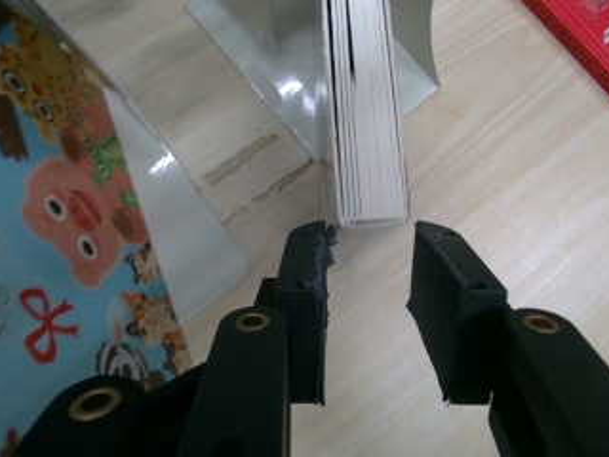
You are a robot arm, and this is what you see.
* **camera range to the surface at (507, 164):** 22.6 cm
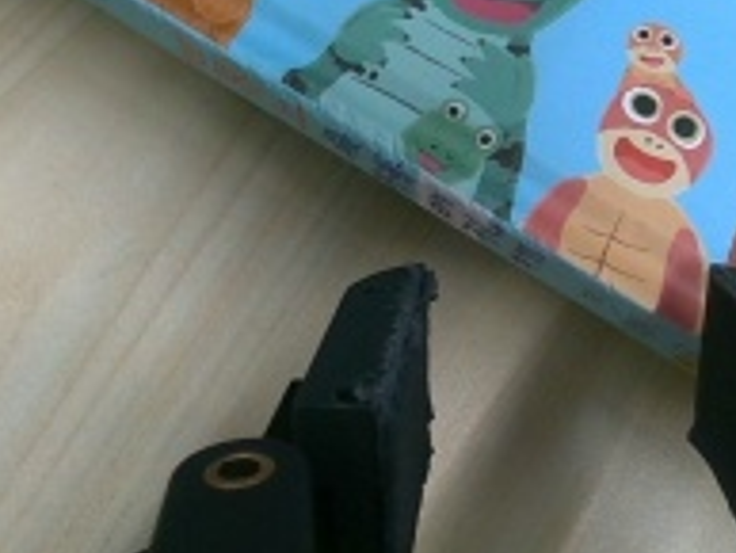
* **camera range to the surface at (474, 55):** 11.6 cm
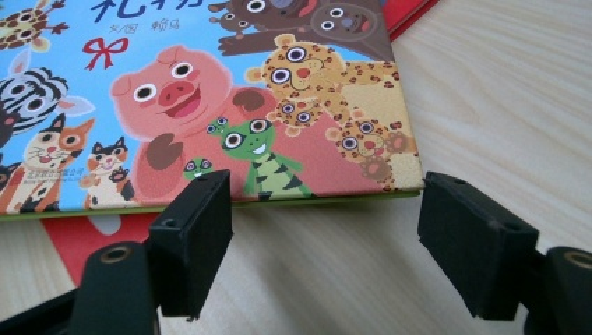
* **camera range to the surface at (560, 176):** 12.3 cm
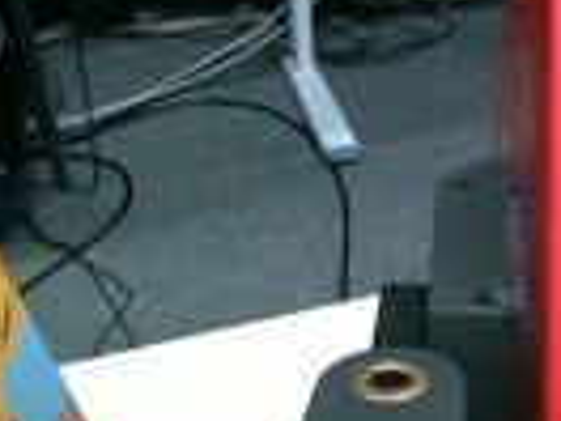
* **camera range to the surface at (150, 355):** 46.6 cm
